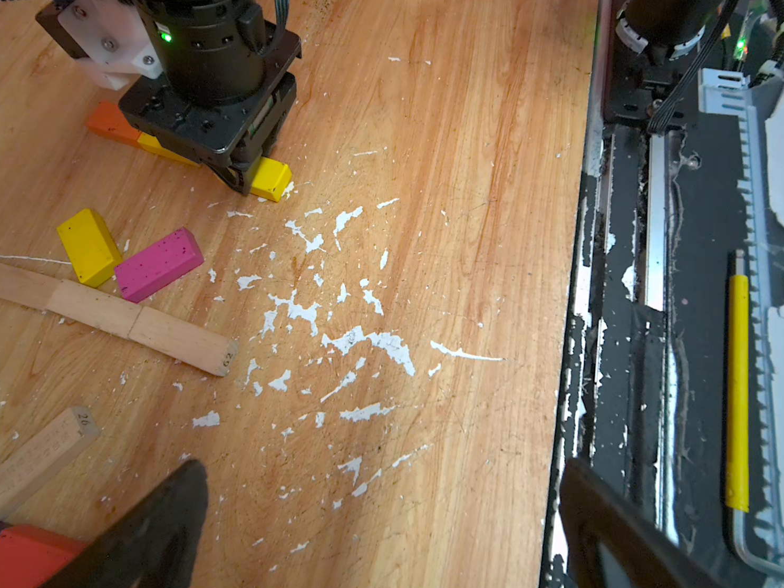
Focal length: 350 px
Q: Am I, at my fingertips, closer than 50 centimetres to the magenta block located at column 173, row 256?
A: Yes
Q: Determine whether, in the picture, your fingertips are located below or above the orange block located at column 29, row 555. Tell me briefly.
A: The fingertips appear above the orange block located at column 29, row 555 in the picture.
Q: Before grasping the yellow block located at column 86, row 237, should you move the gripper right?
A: No
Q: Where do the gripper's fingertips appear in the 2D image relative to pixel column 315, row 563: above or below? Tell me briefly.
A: In the 2D image, the gripper's fingertips are above pixel column 315, row 563.
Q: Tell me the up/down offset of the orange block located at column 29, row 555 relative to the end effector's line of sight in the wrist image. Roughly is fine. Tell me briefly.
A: About 15 centimetres down.
